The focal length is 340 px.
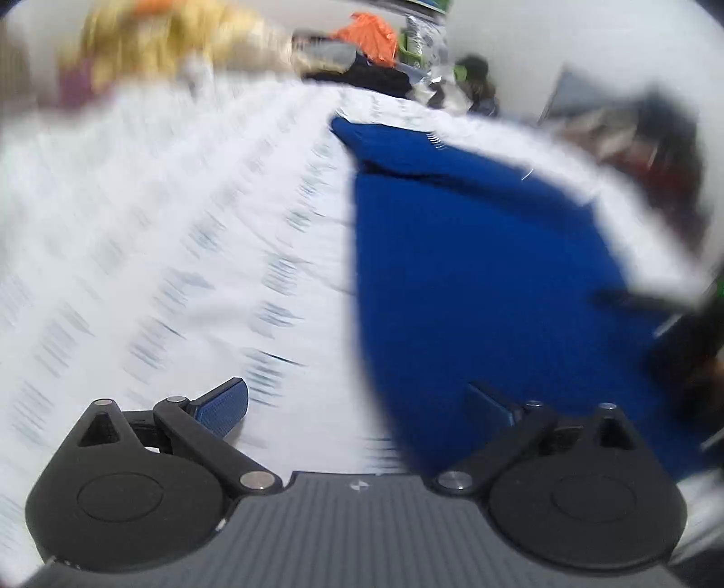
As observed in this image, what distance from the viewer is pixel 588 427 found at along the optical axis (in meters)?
0.075

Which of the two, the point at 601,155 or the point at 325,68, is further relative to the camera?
the point at 601,155

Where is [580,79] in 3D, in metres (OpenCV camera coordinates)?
(1.626, -1.640, 1.631)

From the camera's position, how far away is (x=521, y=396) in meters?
0.191

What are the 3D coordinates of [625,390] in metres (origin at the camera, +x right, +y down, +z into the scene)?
(0.224, 0.071, 0.210)

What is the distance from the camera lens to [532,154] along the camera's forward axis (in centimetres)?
64.7

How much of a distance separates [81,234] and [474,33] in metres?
3.290

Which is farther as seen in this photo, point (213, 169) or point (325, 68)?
point (325, 68)

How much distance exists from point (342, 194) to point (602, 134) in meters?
1.822

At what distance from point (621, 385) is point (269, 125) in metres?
0.504

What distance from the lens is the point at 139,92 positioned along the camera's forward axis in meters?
0.438

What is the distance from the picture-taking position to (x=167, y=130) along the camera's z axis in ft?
1.139

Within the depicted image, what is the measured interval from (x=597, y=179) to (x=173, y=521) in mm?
1028

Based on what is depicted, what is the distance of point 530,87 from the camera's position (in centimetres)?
204.8

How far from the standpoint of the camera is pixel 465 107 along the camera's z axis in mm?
861

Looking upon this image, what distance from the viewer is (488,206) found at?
35.9 centimetres

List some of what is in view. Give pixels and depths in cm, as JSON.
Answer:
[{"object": "garment", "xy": [489, 272], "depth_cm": 27.1}, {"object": "bedspread", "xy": [159, 235], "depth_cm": 22.0}]

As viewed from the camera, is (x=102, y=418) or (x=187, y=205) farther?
(x=187, y=205)
